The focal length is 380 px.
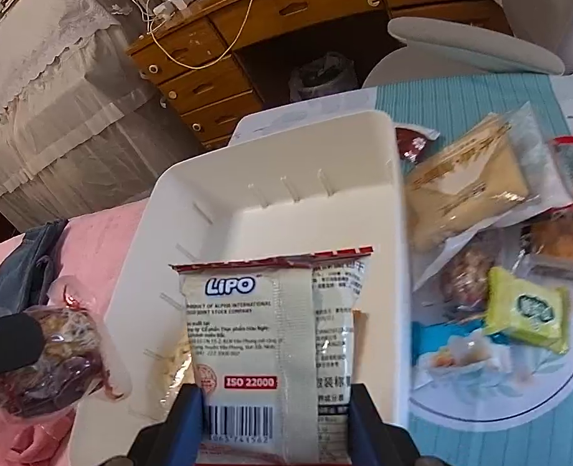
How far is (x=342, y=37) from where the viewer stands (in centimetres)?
142.7

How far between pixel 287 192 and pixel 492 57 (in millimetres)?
311

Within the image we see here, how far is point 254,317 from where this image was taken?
12.0 cm

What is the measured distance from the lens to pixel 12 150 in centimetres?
149.1

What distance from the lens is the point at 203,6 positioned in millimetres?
1041

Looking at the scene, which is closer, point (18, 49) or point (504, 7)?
point (504, 7)

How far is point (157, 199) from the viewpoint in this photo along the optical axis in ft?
1.28

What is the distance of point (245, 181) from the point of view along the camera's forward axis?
1.318 feet

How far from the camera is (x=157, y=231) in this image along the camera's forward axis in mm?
381

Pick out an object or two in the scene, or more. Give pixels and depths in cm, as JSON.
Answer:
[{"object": "white LIPO packet", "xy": [278, 339], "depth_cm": 11.6}]

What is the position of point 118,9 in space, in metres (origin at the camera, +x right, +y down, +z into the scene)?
(-0.609, -0.875, 1.159)

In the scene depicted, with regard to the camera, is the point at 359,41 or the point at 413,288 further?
the point at 359,41

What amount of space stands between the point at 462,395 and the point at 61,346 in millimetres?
247

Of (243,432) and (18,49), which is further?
(18,49)

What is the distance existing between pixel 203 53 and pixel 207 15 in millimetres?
147

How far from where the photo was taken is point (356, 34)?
141.5cm

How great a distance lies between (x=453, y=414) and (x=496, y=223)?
0.14 metres

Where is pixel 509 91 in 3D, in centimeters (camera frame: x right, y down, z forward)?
(26.8, -18.3, 38.5)
